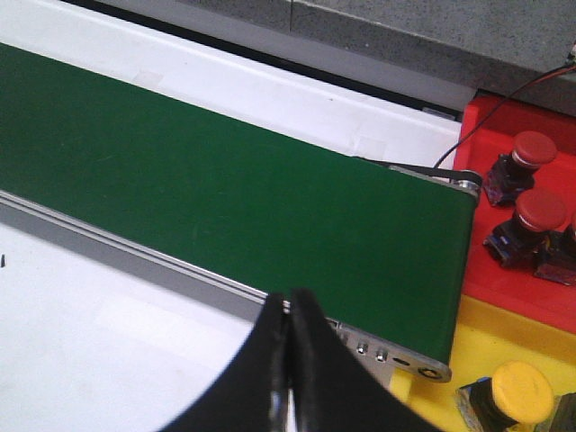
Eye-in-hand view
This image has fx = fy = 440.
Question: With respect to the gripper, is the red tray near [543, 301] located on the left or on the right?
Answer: The red tray near [543, 301]? right.

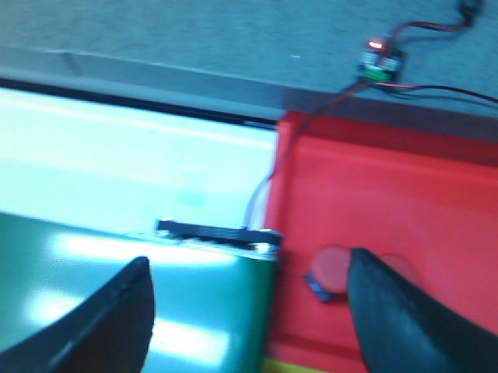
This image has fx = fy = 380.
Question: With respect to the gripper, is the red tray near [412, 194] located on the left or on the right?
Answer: The red tray near [412, 194]? right.

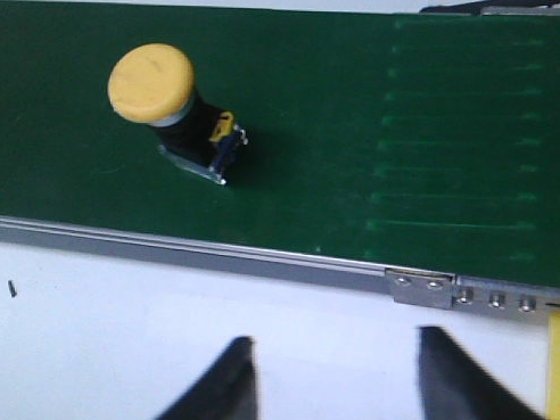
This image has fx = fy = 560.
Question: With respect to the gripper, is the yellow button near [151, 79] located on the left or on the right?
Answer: The yellow button near [151, 79]? left.

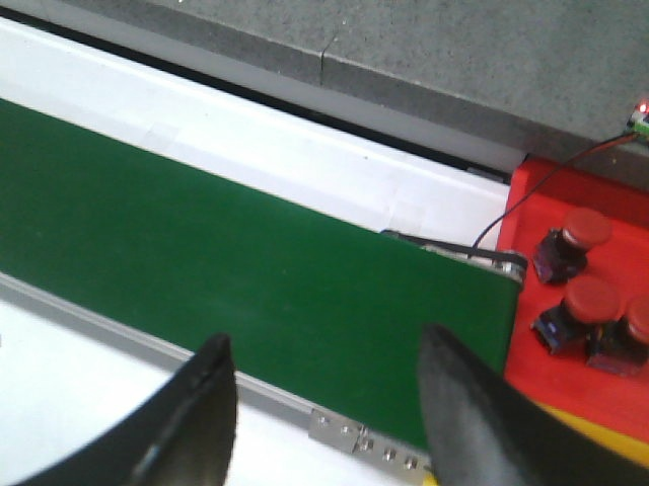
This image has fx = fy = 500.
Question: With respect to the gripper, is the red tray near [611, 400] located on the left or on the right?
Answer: The red tray near [611, 400]? right.

